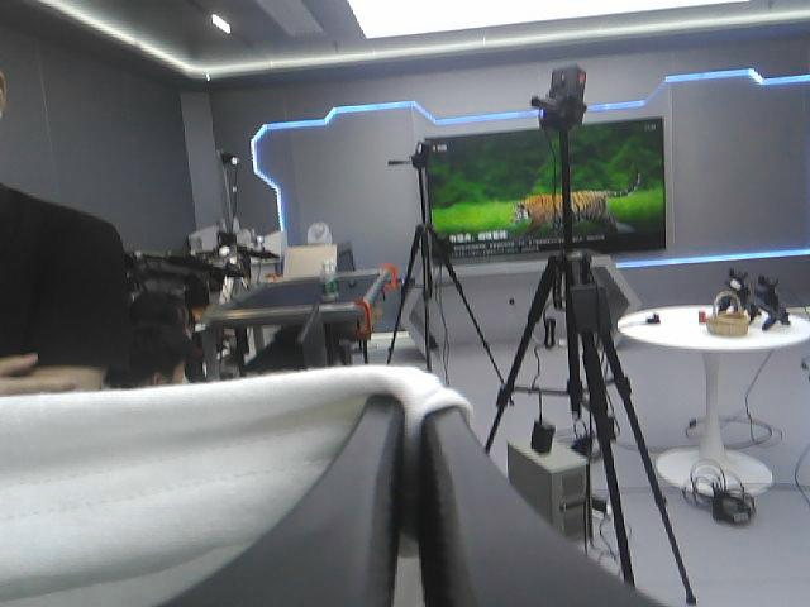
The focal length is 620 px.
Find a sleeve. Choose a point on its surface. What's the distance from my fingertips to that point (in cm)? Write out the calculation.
Where the fingertips would meet: pixel (411, 437), depth ≈ 12.2 cm
Sleeve: pixel (80, 319), depth ≈ 86.9 cm
Forward = object depth − fingertip depth = 86.9 − 12.2 = 74.7 cm
Right of the fingertips ≈ -44.8 cm
Down from the fingertips ≈ 3.1 cm
Distance = √(forward² + right² + down²) = √(74.7² + (-44.8)² + 3.1²) = 87.2 cm
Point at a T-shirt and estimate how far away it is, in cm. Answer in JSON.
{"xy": [63, 275], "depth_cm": 88.1}
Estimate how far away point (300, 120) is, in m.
5.465
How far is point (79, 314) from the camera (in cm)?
87.0
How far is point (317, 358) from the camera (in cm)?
186.9
